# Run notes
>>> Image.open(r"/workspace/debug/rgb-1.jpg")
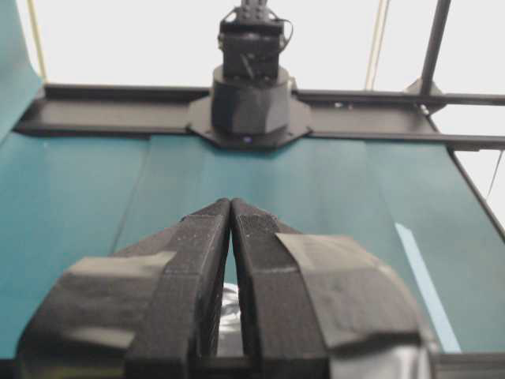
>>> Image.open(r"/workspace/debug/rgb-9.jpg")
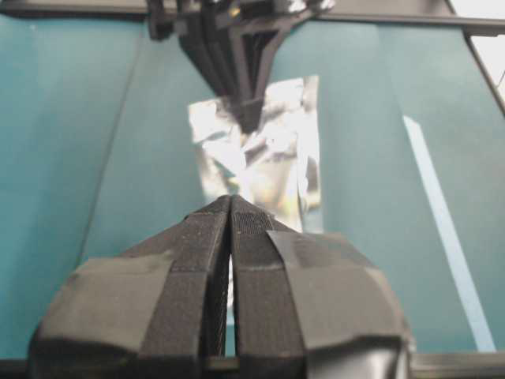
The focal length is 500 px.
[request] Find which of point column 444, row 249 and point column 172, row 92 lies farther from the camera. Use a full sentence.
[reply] Comparing how far point column 444, row 249 and point column 172, row 92 are from the camera, the farther is point column 172, row 92.
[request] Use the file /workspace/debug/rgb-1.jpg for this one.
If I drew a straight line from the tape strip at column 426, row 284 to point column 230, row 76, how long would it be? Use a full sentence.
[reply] The tape strip at column 426, row 284 and point column 230, row 76 are 381 mm apart.
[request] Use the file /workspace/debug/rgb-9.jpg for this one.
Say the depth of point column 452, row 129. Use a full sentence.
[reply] Judging by eye, point column 452, row 129 is 537 mm from the camera.
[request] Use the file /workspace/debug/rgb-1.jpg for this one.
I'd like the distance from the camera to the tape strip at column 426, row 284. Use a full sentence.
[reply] In camera coordinates, the tape strip at column 426, row 284 has a depth of 489 mm.
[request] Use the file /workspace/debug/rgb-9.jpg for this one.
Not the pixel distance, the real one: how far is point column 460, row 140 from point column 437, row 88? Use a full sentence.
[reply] Point column 437, row 88 lies at a distance from point column 460, row 140 of about 90 mm.
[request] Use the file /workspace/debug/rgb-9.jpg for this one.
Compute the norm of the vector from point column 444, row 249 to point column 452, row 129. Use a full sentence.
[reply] A string stretched from point column 444, row 249 to point column 452, row 129 would measure 168 mm.
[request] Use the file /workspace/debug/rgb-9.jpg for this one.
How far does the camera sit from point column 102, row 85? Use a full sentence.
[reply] Relative to the camera, point column 102, row 85 sits at a depth of 577 mm.
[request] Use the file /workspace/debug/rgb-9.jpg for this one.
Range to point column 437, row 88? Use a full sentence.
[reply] Relative to the camera, point column 437, row 88 sits at a depth of 588 mm.
